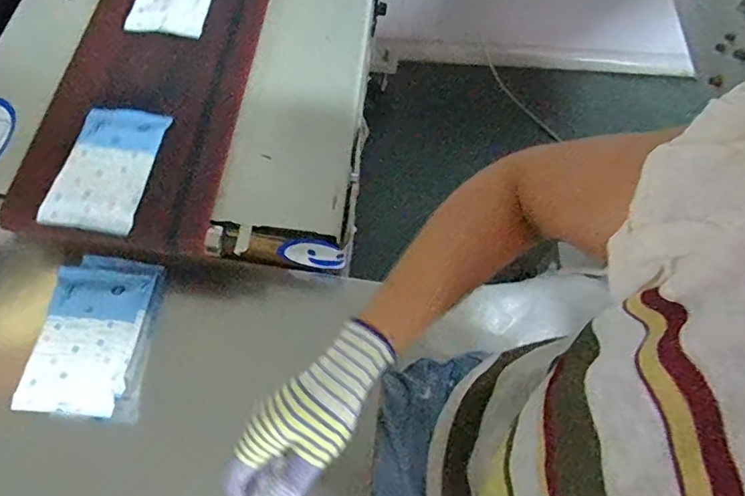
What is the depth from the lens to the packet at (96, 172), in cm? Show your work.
Opposite edges: (128, 109), (82, 230)
Real size across the view: about 12.3 cm
Apparent size = sqrt((128 - 82)^2 + (230 - 109)^2) = 129 px
Focal length: about 520 px
Depth = focal length * real size / apparent size = 520 * 12.3 / 129 = 49.6 cm
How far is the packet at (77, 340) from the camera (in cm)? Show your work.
Opposite edges: (103, 257), (72, 417)
Real size across the view: about 15.5 cm
Apparent size = sqrt((103 - 72)^2 + (417 - 257)^2) = 163 px
Depth = focal length * real size / apparent size = 520 * 15.5 / 163 = 49.4 cm
